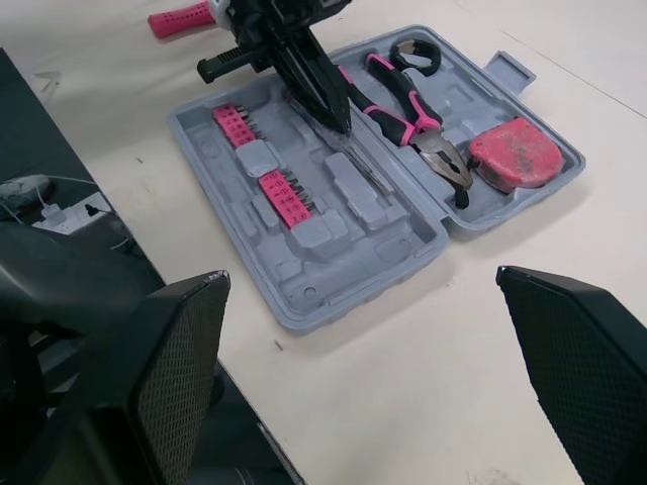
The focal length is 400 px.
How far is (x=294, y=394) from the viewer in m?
0.223

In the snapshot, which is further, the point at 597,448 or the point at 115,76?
the point at 115,76

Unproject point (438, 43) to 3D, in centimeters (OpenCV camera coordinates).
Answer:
(10.2, -18.1, 35.5)

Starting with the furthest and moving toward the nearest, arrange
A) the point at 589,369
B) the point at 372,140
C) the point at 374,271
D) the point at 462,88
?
the point at 462,88 → the point at 372,140 → the point at 374,271 → the point at 589,369

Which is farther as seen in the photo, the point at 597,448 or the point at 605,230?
the point at 605,230

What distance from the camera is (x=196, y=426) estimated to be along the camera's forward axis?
0.254 ft

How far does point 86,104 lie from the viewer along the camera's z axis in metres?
0.336

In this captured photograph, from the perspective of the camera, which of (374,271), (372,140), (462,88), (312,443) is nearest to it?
(312,443)

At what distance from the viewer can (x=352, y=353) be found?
23.5 cm

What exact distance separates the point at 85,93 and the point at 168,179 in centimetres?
13.3

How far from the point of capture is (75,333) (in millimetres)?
365

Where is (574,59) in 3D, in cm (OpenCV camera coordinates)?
(25.2, -18.7, 39.6)

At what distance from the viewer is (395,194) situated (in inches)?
10.76

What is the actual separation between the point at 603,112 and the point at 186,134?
362 millimetres

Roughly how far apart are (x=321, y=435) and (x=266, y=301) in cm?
8.0

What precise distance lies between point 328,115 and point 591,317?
24.4cm

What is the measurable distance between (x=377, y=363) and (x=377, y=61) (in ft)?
0.821

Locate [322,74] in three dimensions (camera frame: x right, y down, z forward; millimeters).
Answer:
(-1, -120, 278)

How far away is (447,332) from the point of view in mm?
243

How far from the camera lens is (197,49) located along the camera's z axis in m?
0.382

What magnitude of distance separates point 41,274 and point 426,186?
311 mm

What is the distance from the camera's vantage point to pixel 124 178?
0.972 feet

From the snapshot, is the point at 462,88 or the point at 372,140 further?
the point at 462,88
